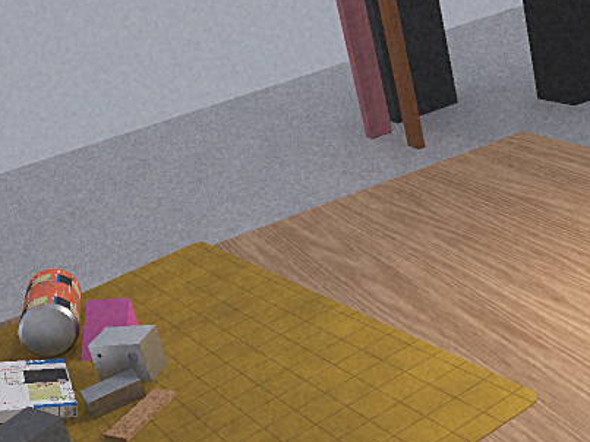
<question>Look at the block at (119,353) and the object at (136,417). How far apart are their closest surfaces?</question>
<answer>0.9 inches.</answer>
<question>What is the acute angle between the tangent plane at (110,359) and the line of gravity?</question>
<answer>0 deg.</answer>
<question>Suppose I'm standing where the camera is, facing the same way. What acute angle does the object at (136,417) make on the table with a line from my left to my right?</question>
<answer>59 deg.</answer>
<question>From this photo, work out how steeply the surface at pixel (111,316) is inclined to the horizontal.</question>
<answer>51 deg.</answer>
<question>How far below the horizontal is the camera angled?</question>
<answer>20 deg.</answer>
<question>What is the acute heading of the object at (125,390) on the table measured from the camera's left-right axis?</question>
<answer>27 deg.</answer>
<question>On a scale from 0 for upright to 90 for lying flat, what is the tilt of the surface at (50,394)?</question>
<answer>70 deg.</answer>
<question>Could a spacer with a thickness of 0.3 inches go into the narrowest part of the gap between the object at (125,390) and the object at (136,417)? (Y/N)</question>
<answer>N.</answer>
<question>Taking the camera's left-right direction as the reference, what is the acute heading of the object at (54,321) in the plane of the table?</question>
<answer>77 deg.</answer>
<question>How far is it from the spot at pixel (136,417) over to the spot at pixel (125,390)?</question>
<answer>1.6 inches.</answer>
